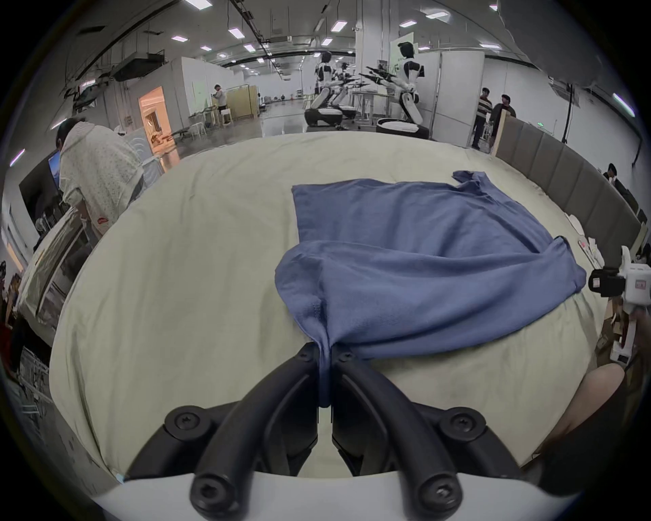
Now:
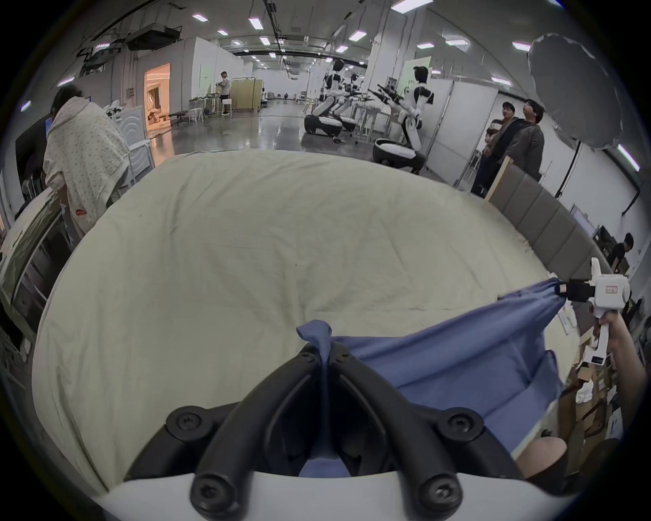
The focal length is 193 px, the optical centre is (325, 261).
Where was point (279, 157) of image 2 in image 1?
[281, 139]
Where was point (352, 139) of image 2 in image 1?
[355, 125]
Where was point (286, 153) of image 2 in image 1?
[287, 135]
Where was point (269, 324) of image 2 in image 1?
[277, 241]
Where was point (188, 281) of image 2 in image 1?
[204, 226]
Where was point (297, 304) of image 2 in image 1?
[303, 224]
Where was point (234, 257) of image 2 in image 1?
[246, 203]
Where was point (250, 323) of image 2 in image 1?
[259, 243]
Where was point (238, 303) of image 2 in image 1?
[248, 231]
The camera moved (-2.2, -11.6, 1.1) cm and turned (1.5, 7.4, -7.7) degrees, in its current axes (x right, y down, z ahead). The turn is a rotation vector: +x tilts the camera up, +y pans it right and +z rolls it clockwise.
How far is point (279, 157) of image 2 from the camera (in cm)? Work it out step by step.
Match in image 1: (281, 139)
Lens distortion: too large to triangulate
Depth by eye ≈ 67.6 cm
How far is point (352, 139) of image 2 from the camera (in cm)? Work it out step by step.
Match in image 1: (355, 125)
Lens distortion: too large to triangulate
Depth by eye ≈ 338.7 cm
